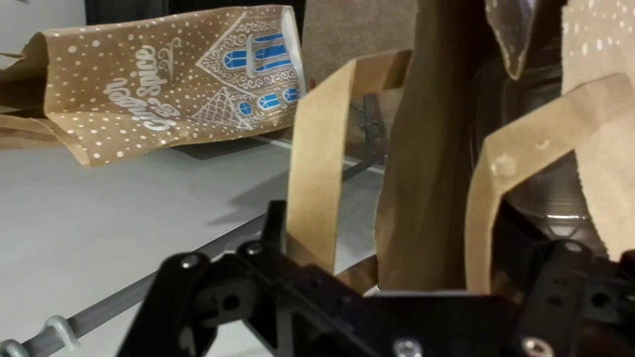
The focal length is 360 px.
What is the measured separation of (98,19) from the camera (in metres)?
1.382

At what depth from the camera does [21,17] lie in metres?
1.358

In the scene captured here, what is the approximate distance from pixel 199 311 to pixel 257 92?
435mm

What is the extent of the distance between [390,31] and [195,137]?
1.315 m

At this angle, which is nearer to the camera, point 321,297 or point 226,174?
point 321,297

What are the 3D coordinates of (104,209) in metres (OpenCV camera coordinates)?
(-0.626, 0.089, 1.059)

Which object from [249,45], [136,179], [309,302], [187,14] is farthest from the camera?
[136,179]

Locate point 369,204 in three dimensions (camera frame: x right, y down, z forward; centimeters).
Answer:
(17.2, 8.6, 126.5)

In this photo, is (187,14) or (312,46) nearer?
(187,14)

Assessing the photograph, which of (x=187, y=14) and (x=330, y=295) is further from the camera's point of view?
(x=187, y=14)

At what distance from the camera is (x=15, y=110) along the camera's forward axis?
0.404m

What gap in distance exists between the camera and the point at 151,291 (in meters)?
0.095

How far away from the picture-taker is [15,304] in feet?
2.244

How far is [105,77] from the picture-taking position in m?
0.347

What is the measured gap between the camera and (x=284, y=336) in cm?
9.9

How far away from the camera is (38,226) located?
941mm

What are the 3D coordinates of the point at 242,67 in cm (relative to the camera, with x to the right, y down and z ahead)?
(-10.3, -15.0, 48.7)

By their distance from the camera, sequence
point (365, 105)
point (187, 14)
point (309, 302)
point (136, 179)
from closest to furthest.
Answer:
point (309, 302) < point (187, 14) < point (136, 179) < point (365, 105)

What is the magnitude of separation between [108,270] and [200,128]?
1.879ft

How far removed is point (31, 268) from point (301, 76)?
0.723 meters

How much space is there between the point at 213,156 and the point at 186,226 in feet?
2.086

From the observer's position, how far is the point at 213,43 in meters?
0.442

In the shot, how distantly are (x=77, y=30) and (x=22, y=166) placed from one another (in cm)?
132.3
